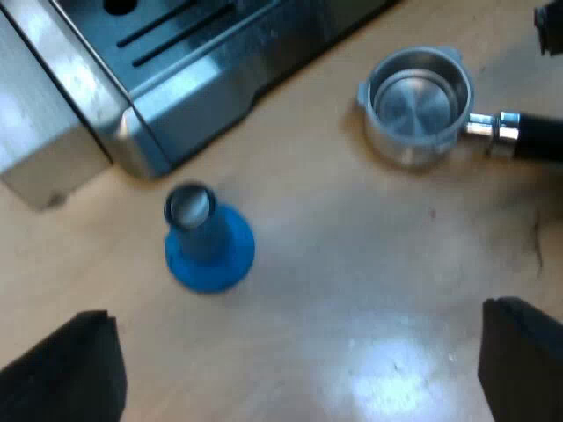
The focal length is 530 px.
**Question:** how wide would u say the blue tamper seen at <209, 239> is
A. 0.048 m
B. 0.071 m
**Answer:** A

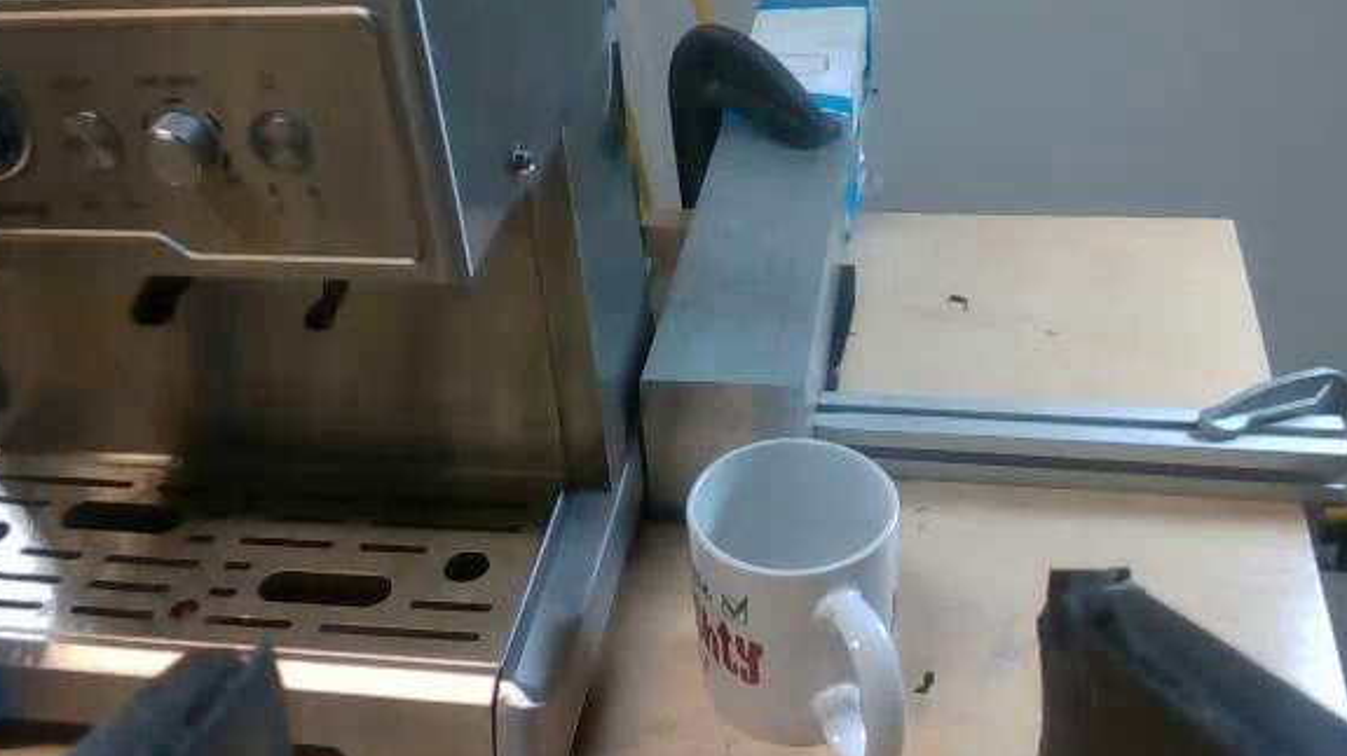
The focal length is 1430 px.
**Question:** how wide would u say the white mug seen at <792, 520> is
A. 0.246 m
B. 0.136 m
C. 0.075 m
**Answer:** C

